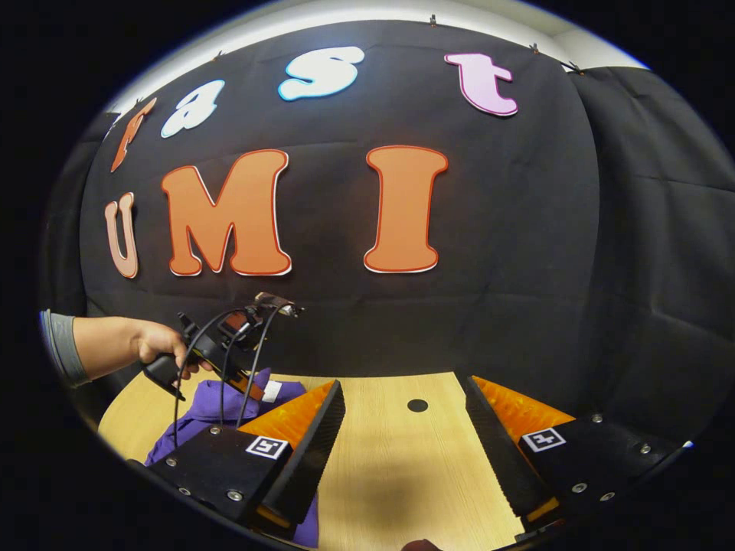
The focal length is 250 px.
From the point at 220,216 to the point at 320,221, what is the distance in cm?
23.3

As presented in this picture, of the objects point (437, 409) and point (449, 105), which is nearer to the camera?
point (449, 105)

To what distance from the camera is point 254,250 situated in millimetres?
502

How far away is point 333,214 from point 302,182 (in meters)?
0.102

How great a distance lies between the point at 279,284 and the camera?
0.544 meters

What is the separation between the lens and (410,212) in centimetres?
50.3

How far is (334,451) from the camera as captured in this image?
0.400 metres

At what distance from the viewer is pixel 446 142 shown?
0.449 metres

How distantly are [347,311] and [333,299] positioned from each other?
0.052 metres

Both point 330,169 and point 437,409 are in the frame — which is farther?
point 437,409

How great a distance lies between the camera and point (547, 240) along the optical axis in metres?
0.535

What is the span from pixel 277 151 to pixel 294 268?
294 mm

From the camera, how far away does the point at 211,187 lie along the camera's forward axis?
43.6 centimetres

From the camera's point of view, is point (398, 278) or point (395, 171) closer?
point (395, 171)

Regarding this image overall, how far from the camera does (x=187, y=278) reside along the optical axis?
1.709 feet

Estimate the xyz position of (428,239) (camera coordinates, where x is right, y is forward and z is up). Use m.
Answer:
(0.134, 0.528, 0.093)

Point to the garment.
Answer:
(207, 410)

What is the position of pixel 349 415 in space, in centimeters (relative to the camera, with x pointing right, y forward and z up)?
(-5.6, 52.7, -39.8)
